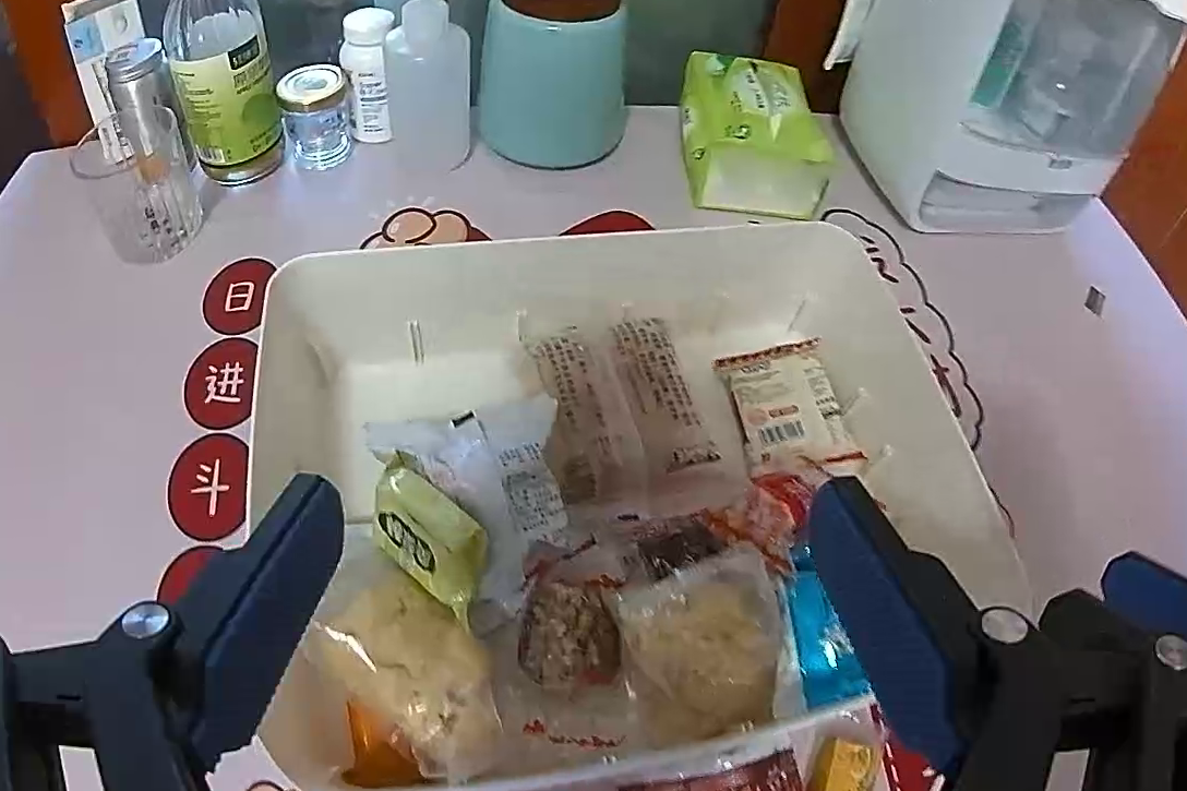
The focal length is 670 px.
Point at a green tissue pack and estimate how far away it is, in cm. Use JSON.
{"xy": [756, 150], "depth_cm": 45.1}
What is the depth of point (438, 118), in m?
0.466
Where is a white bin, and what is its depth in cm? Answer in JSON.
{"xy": [405, 332], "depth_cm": 36.2}
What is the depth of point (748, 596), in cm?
25.0
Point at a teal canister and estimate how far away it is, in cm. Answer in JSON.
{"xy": [556, 18], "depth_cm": 41.7}
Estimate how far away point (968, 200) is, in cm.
47.6
